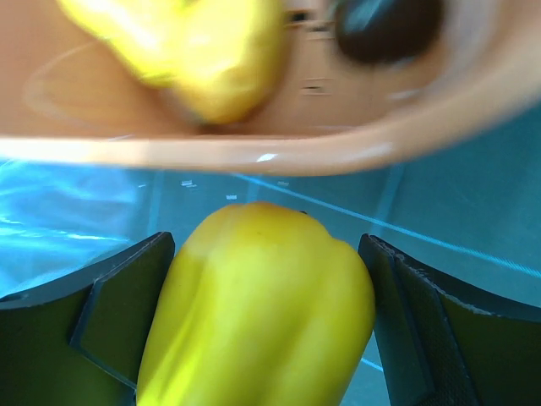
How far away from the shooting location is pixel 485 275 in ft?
0.69

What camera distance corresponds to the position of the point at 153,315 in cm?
11.8

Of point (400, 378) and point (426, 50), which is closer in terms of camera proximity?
point (400, 378)

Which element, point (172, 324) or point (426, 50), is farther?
point (426, 50)

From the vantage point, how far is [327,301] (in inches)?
4.05

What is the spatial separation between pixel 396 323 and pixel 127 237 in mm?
313

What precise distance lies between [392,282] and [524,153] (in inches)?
5.86

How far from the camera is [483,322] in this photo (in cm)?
6.6

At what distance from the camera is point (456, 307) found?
74 mm

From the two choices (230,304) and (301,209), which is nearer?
(230,304)

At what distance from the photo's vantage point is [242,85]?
0.20 metres

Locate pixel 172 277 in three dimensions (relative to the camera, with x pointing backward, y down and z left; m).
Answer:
(-0.117, 0.026, 0.035)

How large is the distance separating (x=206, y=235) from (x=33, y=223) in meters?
0.42

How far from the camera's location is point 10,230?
1.471 feet

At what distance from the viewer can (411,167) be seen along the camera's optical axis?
8.70 inches

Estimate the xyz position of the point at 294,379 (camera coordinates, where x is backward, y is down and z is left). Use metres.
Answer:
(-0.094, 0.051, -0.007)

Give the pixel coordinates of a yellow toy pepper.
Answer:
[262, 313]
